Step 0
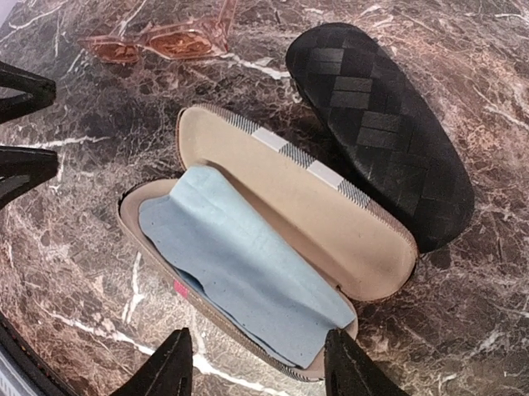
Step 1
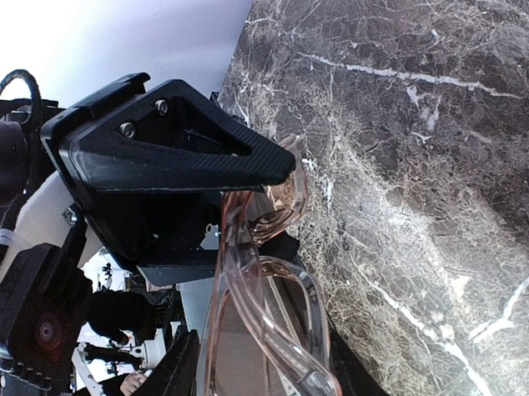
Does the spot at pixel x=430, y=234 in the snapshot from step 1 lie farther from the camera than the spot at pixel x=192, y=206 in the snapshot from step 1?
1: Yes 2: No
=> 1
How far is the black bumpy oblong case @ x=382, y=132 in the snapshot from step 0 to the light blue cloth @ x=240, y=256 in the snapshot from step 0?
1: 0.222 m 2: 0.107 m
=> 2
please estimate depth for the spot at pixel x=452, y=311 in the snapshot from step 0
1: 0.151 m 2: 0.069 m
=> 1
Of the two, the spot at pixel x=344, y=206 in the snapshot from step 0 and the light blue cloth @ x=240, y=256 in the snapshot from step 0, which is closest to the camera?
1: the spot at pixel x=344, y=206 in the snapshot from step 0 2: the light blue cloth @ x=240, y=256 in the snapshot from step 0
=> 1
